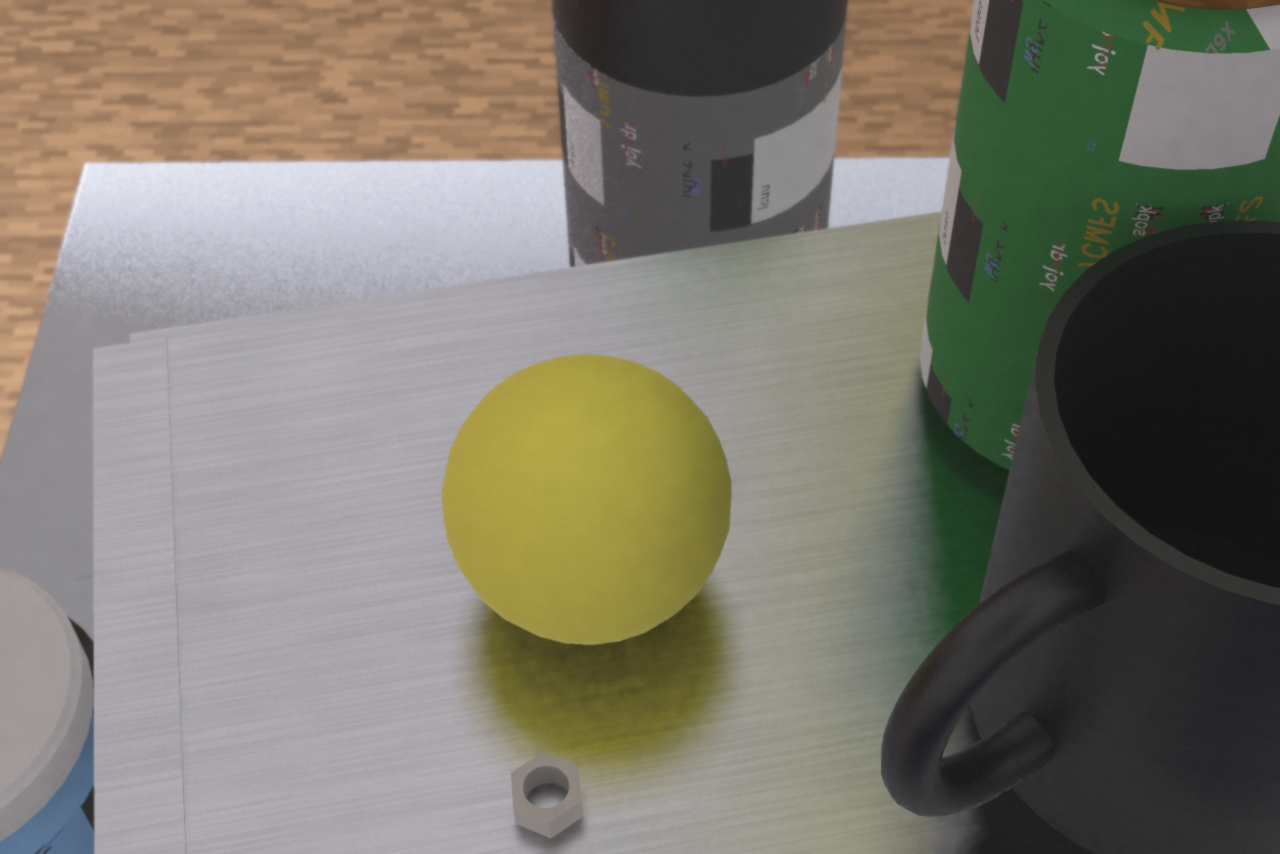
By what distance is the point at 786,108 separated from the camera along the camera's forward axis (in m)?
0.529

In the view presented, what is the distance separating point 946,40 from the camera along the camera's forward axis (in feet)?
5.896

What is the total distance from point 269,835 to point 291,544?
2.65 inches

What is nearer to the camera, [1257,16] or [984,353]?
[1257,16]

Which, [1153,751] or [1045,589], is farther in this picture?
[1153,751]

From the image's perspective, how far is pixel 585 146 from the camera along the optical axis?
1.815 ft

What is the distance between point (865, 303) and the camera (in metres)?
0.427

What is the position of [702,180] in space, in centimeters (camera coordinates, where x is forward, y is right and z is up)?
(54.1, 1.9, 7.3)

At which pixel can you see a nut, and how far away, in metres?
(537, 776), 0.348 metres

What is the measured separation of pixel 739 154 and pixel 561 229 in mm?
177

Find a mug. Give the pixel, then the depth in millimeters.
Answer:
(1150, 621), 283 millimeters

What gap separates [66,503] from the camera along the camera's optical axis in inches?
24.55

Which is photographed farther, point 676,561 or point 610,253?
point 610,253

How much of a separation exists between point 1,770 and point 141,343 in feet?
0.331

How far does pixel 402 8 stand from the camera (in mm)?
1844

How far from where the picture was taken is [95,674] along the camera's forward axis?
367mm

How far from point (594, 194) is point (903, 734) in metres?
0.307

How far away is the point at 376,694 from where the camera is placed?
0.364 m

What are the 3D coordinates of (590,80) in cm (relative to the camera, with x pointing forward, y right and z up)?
(52.9, -1.4, 10.1)
